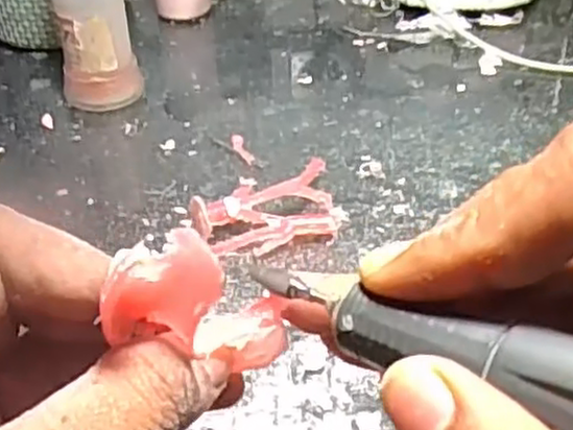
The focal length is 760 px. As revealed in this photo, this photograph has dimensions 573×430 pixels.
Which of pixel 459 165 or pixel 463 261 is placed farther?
pixel 459 165

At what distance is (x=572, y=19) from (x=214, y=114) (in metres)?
0.246

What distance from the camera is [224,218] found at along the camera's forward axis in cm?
32.6

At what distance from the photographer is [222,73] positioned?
17.62 inches

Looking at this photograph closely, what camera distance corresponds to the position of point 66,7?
1.268 ft

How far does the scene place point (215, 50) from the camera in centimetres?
47.4

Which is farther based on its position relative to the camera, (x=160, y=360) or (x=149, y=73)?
(x=149, y=73)

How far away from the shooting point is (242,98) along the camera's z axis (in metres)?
0.425

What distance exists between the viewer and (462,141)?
1.272ft

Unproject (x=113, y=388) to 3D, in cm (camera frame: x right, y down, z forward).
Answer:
(-3.3, 3.3, 14.3)

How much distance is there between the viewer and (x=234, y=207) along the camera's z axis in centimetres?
32.7

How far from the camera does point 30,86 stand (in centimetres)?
44.2

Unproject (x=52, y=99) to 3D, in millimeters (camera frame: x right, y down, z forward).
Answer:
(-132, -65, 430)

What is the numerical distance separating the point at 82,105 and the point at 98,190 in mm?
77

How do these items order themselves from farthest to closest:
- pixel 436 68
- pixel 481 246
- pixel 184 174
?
pixel 436 68 > pixel 184 174 > pixel 481 246

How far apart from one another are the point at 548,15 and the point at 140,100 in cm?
26.8

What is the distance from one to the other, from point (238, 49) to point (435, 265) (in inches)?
14.06

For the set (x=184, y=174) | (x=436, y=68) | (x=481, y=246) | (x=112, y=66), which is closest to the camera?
(x=481, y=246)

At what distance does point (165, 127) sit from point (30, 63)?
4.81 inches

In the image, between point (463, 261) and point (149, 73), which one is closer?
point (463, 261)

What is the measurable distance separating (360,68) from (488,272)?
328mm

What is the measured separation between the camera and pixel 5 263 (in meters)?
0.154

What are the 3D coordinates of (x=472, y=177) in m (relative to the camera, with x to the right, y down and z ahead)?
(0.088, -0.018, 0.364)
